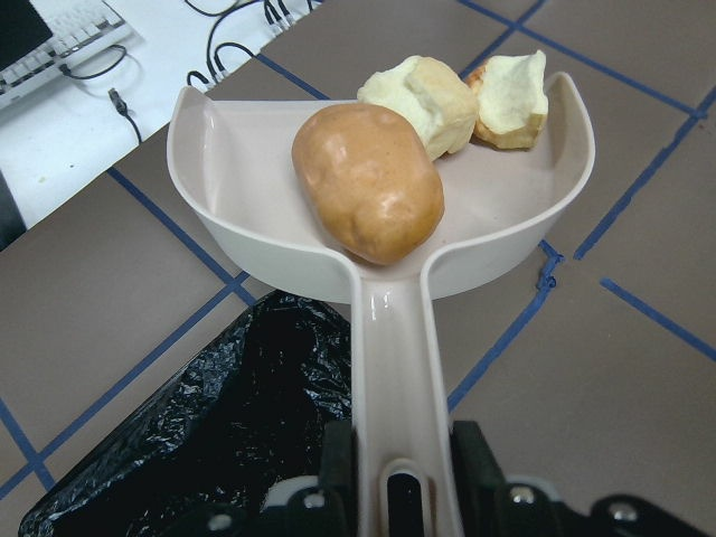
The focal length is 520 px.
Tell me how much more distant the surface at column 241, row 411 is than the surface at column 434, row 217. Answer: By about 150 mm.
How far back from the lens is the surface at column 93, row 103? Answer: It's roughly 782 mm from the lens.
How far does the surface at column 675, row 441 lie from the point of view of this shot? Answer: Estimated at 421 mm.
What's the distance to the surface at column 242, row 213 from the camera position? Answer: 237 mm.
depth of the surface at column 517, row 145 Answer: 247 mm, roughly.
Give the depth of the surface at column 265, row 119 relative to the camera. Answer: Looks like 264 mm.
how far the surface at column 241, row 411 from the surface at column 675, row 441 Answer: The distance is about 347 mm.
